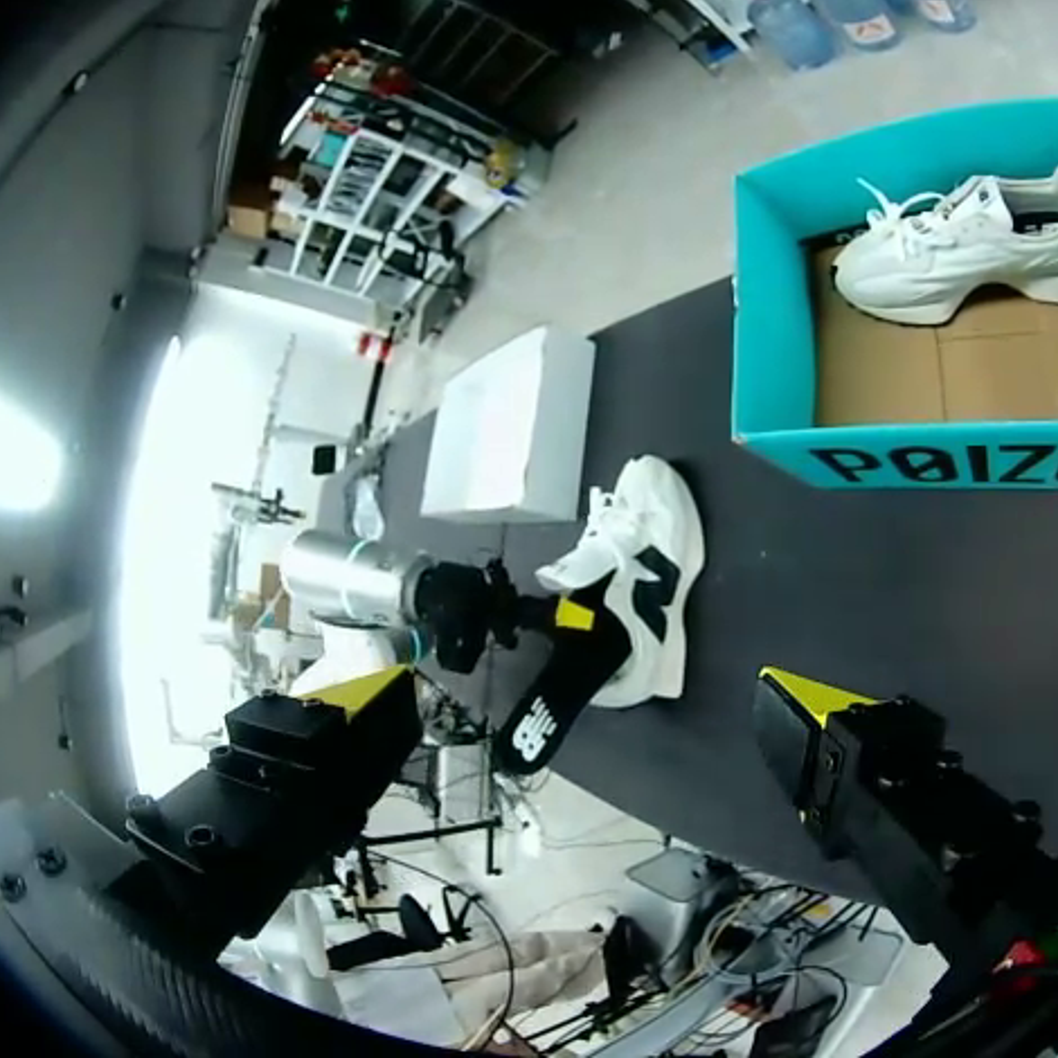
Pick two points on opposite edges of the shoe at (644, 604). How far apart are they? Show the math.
True size ≈ 25.0 cm
Endpoints: (594, 489), (682, 689)
Size in pixels = √((682 − 594)² + (689 − 489)²) = 219 px
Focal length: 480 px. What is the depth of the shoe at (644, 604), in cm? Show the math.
Distance from the camera = focal length × true size / size in pixels = 480 × 25.0 / 219 = 54.8 cm
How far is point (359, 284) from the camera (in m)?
4.24
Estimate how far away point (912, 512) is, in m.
0.35
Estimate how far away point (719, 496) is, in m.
0.52
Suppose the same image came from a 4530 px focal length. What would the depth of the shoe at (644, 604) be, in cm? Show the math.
Distance from the camera = focal length × true size / size in pixels = 4530 × 25.0 / 219 = 517.1 cm
